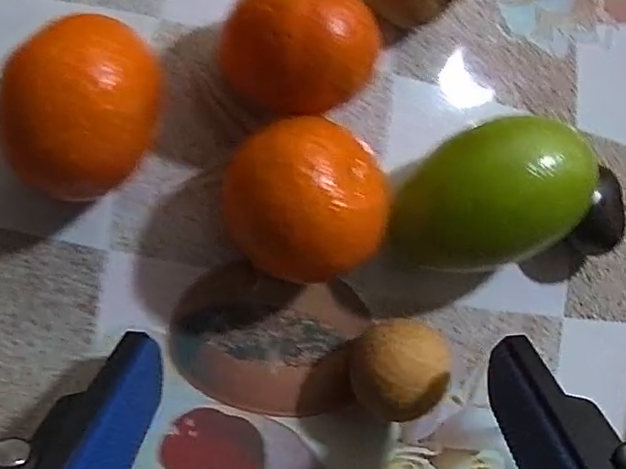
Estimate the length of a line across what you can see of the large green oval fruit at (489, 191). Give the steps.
Physical size ≈ 3.4 cm
Edges: (462, 133), (521, 258)
Apparent size = sqrt((521 - 462)^2 + (258 - 133)^2) = 138 px
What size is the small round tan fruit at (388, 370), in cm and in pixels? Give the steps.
Physical size ≈ 2.4 cm
Edges: (350, 370), (451, 370)
Apparent size = 451 - 350 = 101 px
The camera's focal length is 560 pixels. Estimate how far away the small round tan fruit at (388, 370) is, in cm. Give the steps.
Distance from the camera = focal length * physical size / apparent size = 560 * 2.4 / 101 = 13.3 cm
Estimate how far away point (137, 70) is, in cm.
10.7
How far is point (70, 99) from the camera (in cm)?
9.8
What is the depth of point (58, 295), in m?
0.124
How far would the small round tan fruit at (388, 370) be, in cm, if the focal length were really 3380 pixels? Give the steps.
Distance from the camera = focal length * physical size / apparent size = 3380 * 2.4 / 101 = 80.3 cm
